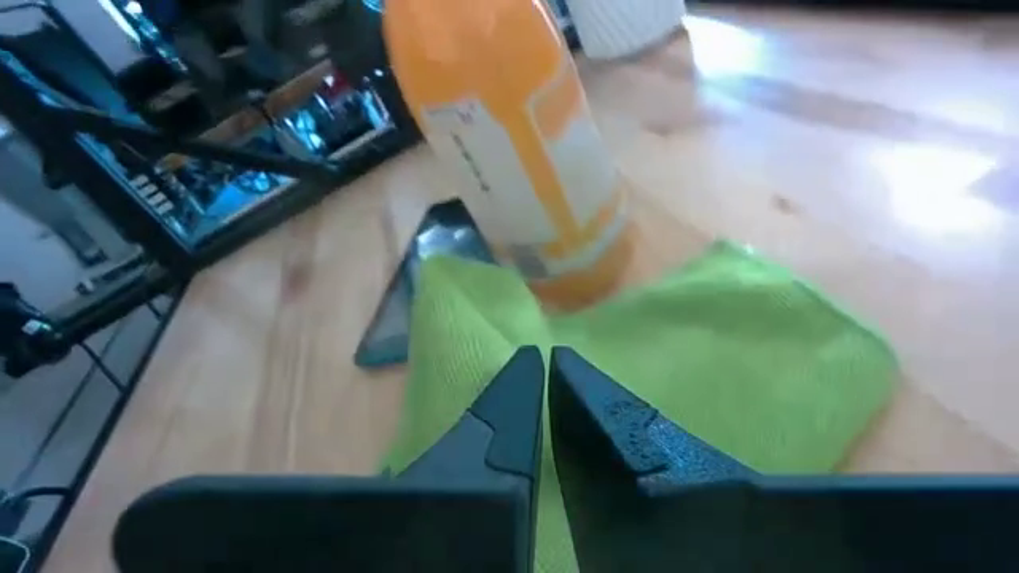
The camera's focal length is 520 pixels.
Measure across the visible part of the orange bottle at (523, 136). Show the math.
Physical size ≈ 7.9 cm
Edges: (448, 169), (588, 109)
Size in the image = √((588 − 448)² + (169 − 109)²) = 152 px
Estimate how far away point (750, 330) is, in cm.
23.7
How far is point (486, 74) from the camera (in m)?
0.230
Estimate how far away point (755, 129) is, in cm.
36.2
